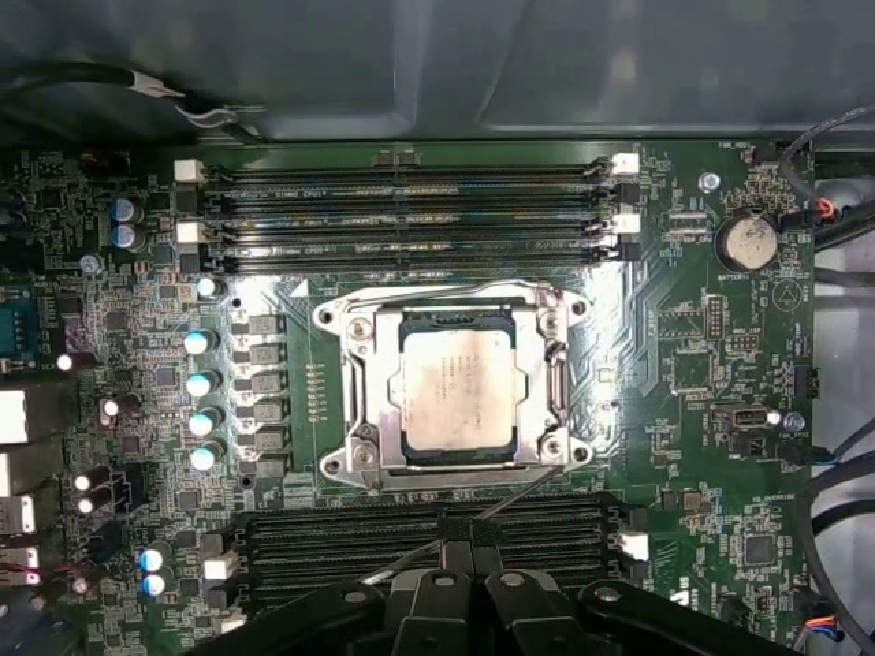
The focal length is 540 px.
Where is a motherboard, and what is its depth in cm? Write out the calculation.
Position in the image: (283, 356)
Opposite edges: (402, 144), (409, 549)
Size in pixels = √((409 - 402)² + (549 - 144)²) = 405 px
True size ≈ 15.2 cm
Distance = focal length · true size / size in pixels = 540 · 15.2 / 405 = 20.3 cm
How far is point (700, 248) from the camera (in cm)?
20.9
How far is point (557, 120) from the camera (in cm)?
18.8
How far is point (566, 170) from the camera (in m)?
0.199
